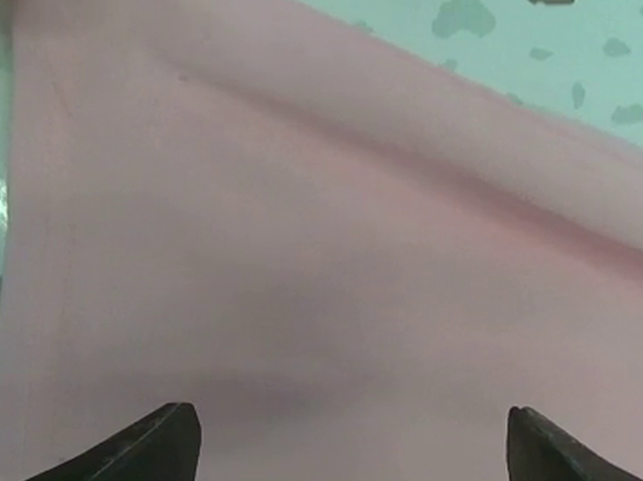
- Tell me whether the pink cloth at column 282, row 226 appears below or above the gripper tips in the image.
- In the image, the pink cloth at column 282, row 226 is above the gripper tips.
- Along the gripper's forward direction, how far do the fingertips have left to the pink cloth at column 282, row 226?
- Looks like 7.6 centimeters.
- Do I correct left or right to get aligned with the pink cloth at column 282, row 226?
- Left, as far as I can tell.
